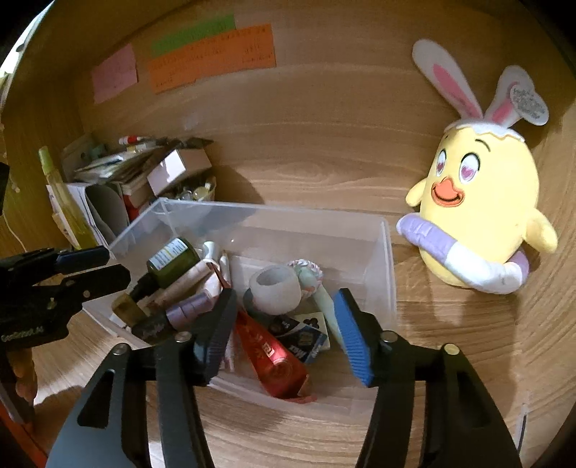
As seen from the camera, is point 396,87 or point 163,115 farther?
point 163,115

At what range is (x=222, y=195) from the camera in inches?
14.09

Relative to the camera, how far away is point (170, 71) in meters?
0.233

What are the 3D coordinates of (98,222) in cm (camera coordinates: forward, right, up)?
(23.2, -26.1, 2.4)

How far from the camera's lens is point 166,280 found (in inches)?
8.13

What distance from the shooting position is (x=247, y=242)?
248 mm

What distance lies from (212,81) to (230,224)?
208 millimetres

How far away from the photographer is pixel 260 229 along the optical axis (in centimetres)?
22.9

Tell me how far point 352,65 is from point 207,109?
0.208 metres

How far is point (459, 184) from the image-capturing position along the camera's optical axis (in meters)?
0.149

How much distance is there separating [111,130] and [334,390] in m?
0.546

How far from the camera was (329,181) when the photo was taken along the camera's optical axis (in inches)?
12.05

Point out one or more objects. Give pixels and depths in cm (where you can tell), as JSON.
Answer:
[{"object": "dark green bottle", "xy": [172, 260], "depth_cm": 21.3}, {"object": "white tape roll", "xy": [275, 289], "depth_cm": 15.8}, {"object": "red packet", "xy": [270, 356], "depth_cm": 12.2}, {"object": "clear plastic bin", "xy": [387, 273]}]

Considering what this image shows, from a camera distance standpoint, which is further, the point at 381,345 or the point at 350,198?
the point at 350,198

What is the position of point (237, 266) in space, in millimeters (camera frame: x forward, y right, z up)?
(256, -55, -32)

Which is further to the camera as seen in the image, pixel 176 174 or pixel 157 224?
pixel 176 174

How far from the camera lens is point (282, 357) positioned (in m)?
0.117

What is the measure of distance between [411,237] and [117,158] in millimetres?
371
